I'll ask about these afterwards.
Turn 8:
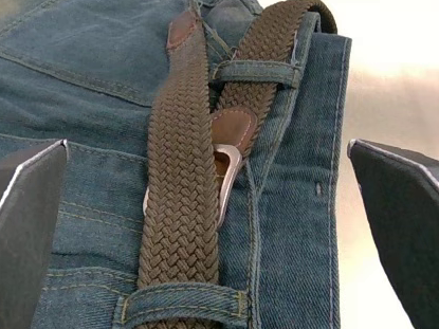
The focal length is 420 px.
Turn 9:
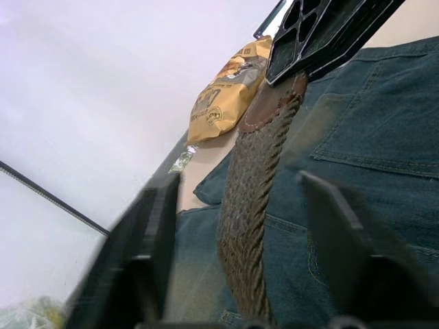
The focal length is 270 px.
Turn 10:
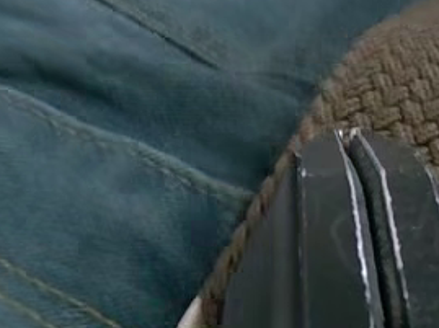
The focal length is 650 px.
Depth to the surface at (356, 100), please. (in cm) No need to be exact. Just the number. 11
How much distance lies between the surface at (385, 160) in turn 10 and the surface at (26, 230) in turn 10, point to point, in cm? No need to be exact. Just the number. 7
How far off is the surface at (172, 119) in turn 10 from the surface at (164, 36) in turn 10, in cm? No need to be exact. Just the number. 4
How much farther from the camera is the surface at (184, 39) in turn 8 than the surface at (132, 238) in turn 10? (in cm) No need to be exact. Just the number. 14
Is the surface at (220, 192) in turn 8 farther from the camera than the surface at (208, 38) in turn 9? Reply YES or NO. NO
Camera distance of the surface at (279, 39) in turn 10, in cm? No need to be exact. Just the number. 18
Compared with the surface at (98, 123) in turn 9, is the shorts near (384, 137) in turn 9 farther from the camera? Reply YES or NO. NO
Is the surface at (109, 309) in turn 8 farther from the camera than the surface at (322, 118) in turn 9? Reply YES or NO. NO
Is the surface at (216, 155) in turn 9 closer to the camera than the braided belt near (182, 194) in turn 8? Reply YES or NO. NO
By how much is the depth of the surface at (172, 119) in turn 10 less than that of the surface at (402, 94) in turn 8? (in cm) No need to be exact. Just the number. 11
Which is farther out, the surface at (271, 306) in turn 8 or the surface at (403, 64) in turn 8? surface at (403, 64) in turn 8
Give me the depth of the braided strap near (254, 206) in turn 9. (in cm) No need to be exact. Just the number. 9
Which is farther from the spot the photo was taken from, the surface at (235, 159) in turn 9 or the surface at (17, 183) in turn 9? surface at (17, 183) in turn 9
